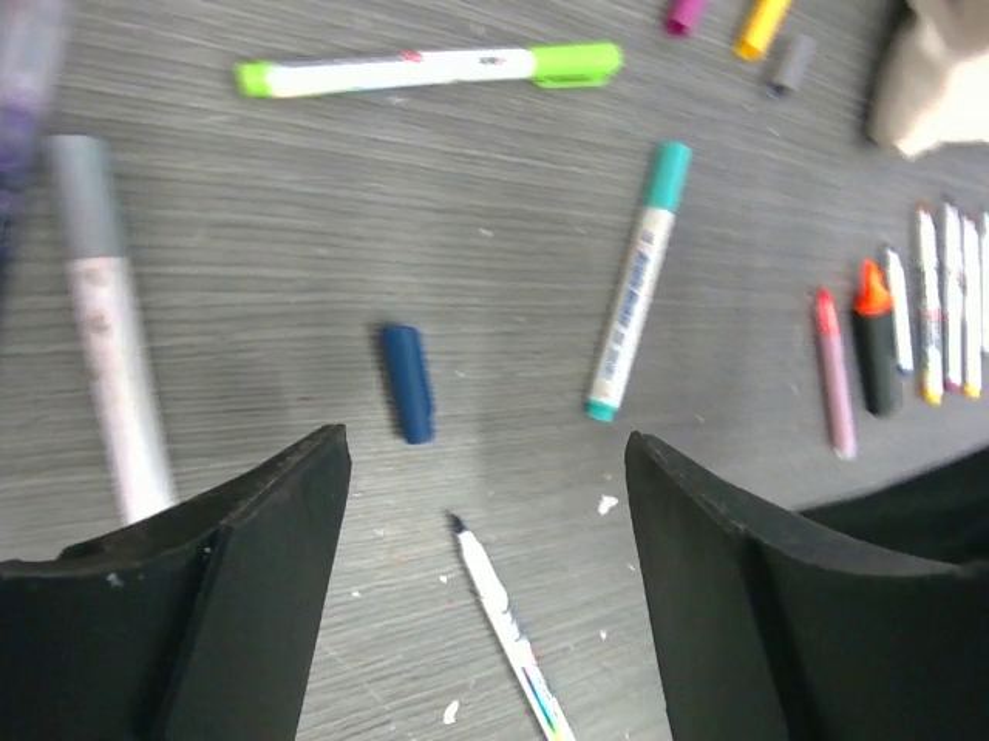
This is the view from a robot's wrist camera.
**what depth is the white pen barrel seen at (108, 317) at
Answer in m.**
About 0.157 m from the camera.

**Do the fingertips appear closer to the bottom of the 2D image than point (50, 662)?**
No.

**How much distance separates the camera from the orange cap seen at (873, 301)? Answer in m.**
Approximately 0.347 m.

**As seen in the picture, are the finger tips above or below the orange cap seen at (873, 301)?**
The finger tips appear below the orange cap seen at (873, 301) in the picture.

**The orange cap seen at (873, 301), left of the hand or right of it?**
From what I can see, right.

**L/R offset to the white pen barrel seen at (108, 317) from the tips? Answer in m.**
Estimate: 0.099 m left.

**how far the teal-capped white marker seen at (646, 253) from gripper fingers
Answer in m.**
Looks like 0.141 m.

